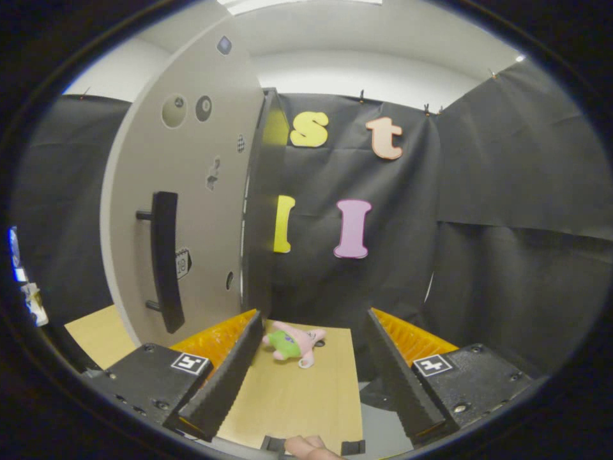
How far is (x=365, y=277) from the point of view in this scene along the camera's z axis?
1.01 m

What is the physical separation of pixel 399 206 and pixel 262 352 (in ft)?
3.18

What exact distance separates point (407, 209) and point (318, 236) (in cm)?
47.6

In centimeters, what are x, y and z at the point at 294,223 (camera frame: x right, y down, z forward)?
(-6.1, -3.4, 101.6)

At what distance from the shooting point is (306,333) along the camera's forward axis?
0.70 m

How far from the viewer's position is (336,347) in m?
0.71

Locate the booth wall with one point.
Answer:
(505, 191)

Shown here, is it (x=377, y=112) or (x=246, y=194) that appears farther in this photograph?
(x=377, y=112)

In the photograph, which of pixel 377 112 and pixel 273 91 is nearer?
pixel 273 91

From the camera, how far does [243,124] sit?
39.1cm

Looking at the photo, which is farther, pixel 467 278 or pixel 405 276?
pixel 405 276

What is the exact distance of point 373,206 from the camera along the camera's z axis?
3.195 feet

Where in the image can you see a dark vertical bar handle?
[165, 262]

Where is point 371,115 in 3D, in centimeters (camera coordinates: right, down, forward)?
(34.7, -71.6, 93.9)

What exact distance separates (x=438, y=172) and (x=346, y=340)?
1.05 meters

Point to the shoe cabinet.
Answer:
(186, 211)

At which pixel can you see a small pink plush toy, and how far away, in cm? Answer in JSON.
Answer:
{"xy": [293, 343], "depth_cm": 62.4}

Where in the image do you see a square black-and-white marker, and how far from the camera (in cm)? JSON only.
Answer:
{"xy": [190, 363], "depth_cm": 6.4}

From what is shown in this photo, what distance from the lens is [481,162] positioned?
24.07 inches

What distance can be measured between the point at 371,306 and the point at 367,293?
0.321 feet

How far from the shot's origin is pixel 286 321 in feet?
3.48

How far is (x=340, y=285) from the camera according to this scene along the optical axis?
102.4 centimetres
